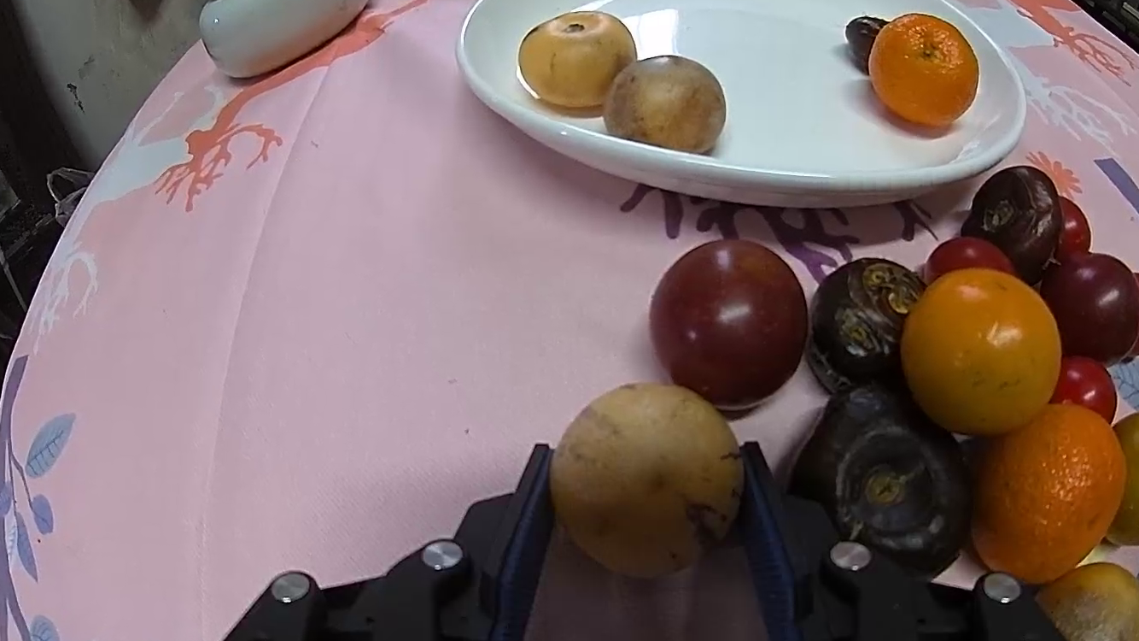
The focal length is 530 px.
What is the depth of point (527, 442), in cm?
13.0
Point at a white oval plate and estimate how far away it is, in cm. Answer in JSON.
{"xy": [760, 9], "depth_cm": 25.5}
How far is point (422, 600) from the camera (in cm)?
6.5
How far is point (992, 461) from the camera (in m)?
0.099
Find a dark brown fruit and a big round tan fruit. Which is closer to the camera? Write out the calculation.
Dark brown fruit: at (1016, 210), depth ≈ 13.7 cm
Big round tan fruit: at (645, 473), depth ≈ 9.6 cm
Compare the depths: 9.6 < 13.7
Answer: big round tan fruit
